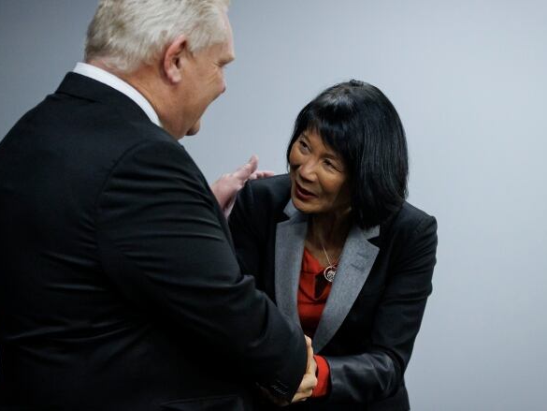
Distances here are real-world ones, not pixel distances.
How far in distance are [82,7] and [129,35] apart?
62.4 inches

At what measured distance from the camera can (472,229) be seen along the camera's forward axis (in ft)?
8.31

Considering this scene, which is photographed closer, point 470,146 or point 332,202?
point 332,202

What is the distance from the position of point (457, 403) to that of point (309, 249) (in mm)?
1176

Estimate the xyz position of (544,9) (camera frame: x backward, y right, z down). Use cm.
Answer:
(-242, 85, -61)

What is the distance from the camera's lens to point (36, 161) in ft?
3.35

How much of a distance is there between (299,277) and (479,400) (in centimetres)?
121

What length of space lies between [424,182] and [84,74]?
1614 mm

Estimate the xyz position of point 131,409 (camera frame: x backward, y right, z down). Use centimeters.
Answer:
(-107, -20, 29)

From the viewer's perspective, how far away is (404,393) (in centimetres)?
175

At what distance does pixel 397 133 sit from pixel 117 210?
2.70 feet

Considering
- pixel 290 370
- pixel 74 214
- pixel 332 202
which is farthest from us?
pixel 332 202

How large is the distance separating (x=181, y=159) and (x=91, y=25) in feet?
0.92

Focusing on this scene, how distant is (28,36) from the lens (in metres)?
2.58

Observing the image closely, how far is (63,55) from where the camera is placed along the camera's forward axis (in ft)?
8.48

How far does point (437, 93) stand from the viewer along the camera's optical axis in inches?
97.5

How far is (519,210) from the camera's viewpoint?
2.51m

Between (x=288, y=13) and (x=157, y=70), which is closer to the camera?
(x=157, y=70)

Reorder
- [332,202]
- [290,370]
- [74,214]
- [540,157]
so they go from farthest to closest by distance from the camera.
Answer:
[540,157]
[332,202]
[290,370]
[74,214]

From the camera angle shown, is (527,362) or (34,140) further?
(527,362)

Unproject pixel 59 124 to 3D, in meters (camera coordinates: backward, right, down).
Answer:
(-1.04, -0.29, -0.11)

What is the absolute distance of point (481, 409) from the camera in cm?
262

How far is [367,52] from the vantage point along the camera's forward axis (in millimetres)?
2480
